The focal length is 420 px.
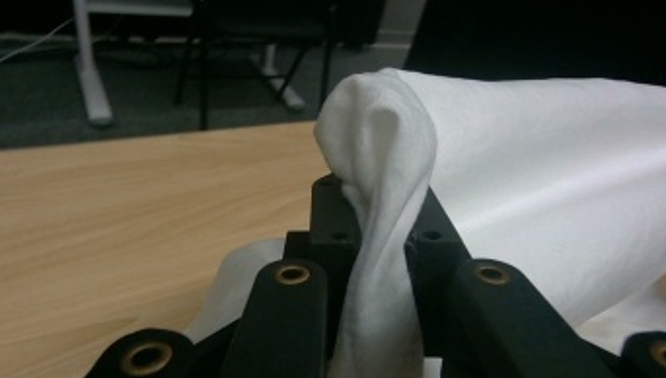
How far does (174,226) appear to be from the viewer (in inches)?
12.70

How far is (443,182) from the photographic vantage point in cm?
13.9

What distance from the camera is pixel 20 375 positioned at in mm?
218

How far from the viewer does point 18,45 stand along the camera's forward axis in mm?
1711

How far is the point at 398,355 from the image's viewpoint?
0.270 ft

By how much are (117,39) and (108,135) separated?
0.726 metres

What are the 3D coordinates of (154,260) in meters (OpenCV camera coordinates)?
(-0.126, 0.050, 0.295)

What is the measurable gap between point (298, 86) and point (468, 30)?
2.893 ft

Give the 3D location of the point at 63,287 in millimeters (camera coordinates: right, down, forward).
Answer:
(-171, 62, 262)

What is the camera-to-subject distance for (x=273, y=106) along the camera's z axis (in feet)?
5.864

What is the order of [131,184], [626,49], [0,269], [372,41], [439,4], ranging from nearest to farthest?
[0,269] < [131,184] < [626,49] < [439,4] < [372,41]

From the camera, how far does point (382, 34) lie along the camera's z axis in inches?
103.43

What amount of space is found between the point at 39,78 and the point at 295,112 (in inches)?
39.06

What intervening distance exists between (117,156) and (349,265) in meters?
0.350

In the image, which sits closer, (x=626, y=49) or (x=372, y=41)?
(x=626, y=49)

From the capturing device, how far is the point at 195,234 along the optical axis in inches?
12.68

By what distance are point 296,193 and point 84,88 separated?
1.516 m

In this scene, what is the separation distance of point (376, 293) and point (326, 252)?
12 millimetres

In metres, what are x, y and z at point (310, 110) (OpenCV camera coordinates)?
(-0.096, -0.337, 1.814)

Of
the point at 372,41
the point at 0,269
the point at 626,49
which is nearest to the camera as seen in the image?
the point at 0,269

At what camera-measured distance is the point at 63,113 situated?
1463 mm

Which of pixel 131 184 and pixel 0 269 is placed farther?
pixel 131 184
